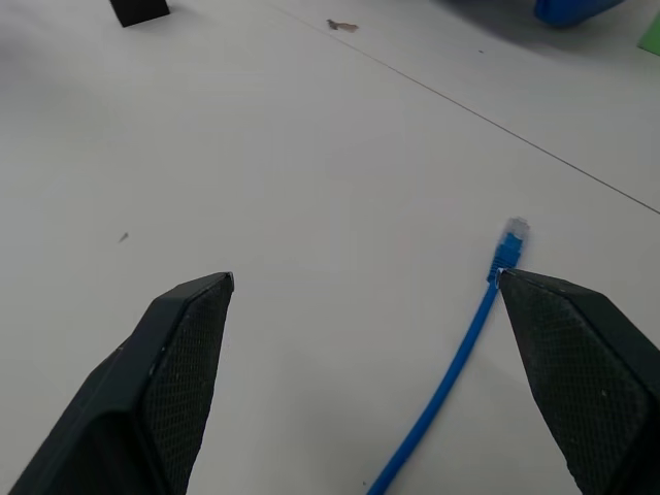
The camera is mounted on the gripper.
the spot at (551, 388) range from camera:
3.1 in
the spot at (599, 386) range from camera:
2.5 in
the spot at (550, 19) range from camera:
13.1 in
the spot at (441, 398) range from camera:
6.1 in
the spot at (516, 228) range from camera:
8.4 in
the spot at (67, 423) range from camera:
2.2 in
